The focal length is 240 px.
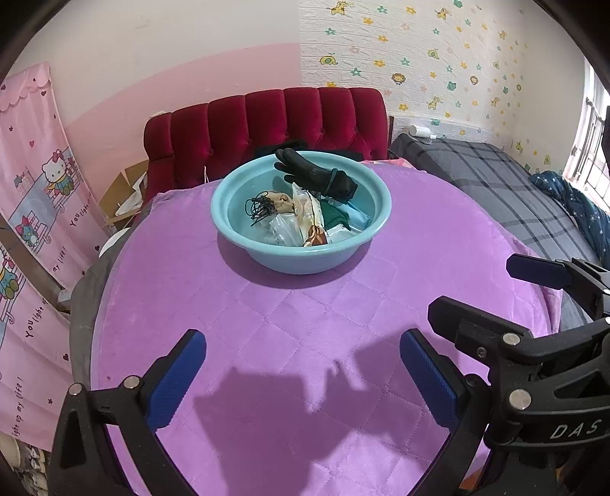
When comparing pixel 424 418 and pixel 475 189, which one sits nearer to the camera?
pixel 424 418

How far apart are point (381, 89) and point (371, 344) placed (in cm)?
136.1

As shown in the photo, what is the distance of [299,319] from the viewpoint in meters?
0.305

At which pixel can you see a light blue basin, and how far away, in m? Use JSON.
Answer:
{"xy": [229, 229], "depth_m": 0.278}

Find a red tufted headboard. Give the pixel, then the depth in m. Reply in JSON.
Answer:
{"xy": [267, 118], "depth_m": 0.927}

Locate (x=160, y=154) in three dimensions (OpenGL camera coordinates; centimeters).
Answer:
(-67.4, 52.4, -89.1)

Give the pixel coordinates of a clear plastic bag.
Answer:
(284, 229)

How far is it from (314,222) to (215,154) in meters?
0.891

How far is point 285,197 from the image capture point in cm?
35.4

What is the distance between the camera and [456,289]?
313 mm

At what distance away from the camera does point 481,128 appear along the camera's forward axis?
1197mm

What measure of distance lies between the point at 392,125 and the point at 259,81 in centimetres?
80.5

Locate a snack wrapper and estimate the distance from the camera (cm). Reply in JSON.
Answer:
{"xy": [311, 223], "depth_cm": 33.0}

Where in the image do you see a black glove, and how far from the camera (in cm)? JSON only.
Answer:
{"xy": [317, 176], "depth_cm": 36.6}

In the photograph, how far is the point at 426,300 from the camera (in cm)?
30.8

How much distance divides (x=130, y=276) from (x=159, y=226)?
13.2 centimetres

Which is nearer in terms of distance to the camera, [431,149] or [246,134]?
[246,134]

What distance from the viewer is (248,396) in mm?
240

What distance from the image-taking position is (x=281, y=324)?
30.1cm

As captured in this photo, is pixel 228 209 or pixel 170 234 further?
pixel 170 234

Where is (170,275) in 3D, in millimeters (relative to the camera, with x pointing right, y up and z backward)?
(-217, -20, -349)

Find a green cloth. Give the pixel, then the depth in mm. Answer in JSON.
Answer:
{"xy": [334, 219], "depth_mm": 355}

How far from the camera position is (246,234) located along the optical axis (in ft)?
1.087
